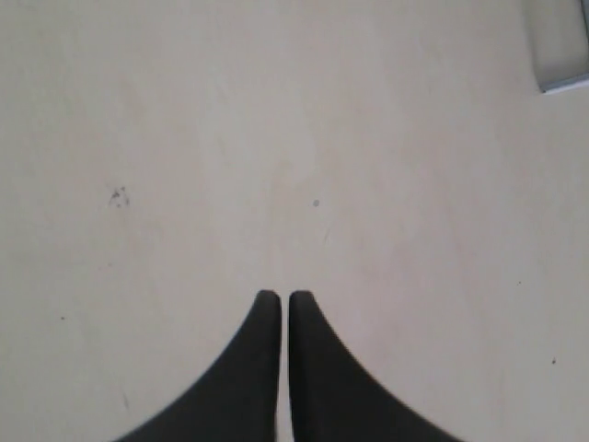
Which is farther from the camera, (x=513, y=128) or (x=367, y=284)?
(x=513, y=128)

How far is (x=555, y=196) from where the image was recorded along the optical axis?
41.6cm

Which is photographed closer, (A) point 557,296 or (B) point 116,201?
(B) point 116,201

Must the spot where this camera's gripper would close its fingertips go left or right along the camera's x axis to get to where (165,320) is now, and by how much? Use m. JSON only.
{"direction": "left", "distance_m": 0.075}

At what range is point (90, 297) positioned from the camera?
25.4 cm

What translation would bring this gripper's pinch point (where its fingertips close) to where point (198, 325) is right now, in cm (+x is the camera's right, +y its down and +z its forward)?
(-5.7, 4.3, 15.7)

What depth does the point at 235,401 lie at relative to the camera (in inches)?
2.71

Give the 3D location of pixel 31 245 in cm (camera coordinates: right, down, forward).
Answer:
(-13.9, 2.3, 24.3)

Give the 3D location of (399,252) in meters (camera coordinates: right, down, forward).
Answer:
(0.080, 0.038, 0.342)

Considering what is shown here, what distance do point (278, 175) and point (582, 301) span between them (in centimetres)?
32.1

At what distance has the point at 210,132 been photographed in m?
0.286

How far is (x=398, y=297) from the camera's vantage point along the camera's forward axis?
1.111 feet

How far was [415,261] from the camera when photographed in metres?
0.347

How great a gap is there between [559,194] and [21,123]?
42.6cm

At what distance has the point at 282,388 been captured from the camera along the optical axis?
0.105 m

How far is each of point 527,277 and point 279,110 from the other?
0.263m

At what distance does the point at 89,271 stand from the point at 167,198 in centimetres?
5.8

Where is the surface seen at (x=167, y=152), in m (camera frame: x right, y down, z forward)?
(-0.076, -0.030, 0.274)

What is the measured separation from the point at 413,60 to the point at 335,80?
0.074 m

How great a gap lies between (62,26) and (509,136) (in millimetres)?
347

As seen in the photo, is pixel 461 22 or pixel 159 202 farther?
pixel 461 22

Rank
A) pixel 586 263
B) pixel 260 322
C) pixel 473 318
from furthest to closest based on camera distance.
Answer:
1. pixel 586 263
2. pixel 473 318
3. pixel 260 322

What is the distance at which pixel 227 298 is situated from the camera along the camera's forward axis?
11.24 inches

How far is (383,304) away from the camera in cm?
33.3

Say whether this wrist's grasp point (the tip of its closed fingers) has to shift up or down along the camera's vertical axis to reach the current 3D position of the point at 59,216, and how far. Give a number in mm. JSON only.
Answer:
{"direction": "up", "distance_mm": 24}

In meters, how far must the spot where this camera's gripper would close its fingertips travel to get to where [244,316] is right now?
0.177

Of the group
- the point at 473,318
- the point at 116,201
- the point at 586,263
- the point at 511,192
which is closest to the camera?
the point at 116,201
